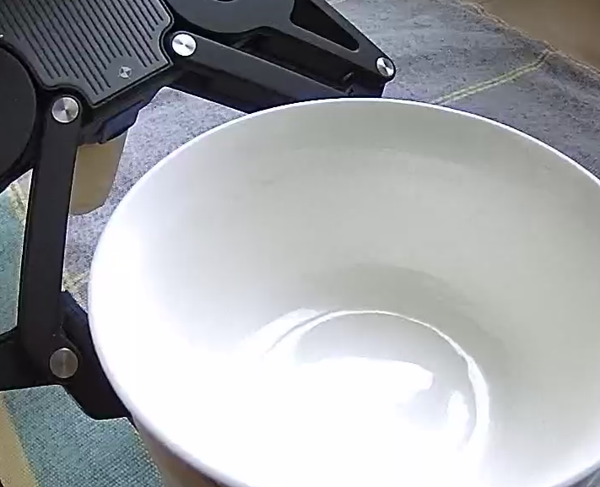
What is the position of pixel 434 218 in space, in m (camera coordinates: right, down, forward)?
(0.031, -0.006, 0.145)

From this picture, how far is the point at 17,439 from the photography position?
200 millimetres

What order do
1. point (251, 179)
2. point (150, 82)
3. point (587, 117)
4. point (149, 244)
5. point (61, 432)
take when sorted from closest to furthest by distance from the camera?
point (149, 244) < point (251, 179) < point (150, 82) < point (61, 432) < point (587, 117)

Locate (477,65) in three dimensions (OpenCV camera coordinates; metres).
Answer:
(0.098, -0.106, 0.345)

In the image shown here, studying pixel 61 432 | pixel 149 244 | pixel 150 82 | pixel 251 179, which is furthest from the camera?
pixel 61 432

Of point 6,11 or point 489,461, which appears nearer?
point 489,461

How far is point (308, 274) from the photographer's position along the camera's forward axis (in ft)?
0.47

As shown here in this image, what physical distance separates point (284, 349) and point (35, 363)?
2.37 inches

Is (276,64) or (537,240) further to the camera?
(276,64)

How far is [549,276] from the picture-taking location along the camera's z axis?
128 mm

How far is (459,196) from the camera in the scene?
0.14m

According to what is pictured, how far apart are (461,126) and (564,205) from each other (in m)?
0.03

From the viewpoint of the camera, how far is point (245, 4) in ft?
0.59

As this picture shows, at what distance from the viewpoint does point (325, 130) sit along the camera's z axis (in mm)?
142

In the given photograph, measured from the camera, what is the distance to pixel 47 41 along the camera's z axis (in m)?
0.15

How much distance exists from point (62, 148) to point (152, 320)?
64 mm

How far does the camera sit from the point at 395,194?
145 millimetres

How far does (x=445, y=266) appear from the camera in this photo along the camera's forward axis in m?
0.14

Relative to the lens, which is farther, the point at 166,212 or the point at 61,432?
the point at 61,432

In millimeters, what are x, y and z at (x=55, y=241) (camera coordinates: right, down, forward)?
(-59, -2, 144)

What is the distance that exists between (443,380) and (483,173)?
4.8 cm

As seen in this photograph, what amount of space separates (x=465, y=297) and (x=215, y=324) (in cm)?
5.7
